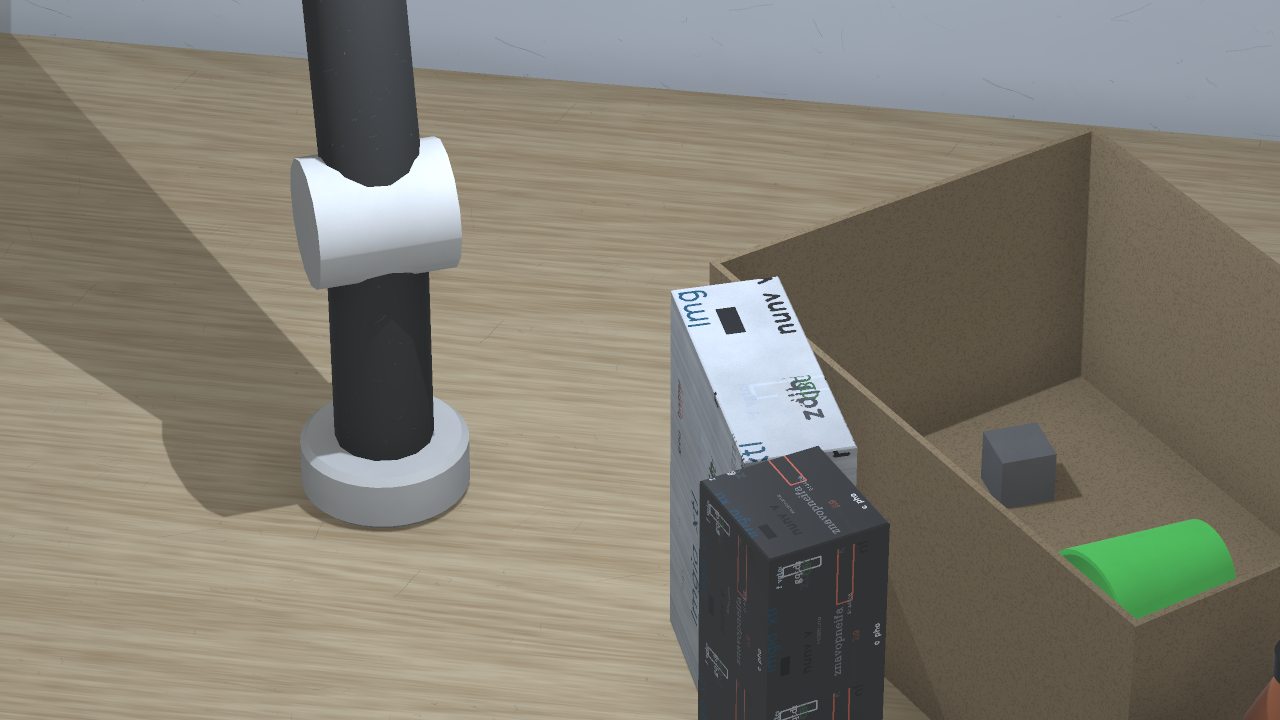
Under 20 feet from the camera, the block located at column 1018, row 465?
Yes

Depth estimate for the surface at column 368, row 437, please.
8.6 feet

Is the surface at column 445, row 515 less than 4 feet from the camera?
No

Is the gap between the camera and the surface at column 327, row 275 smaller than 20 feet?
Yes

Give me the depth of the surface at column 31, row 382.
9.0 feet

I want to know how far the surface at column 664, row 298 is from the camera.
9.2 feet

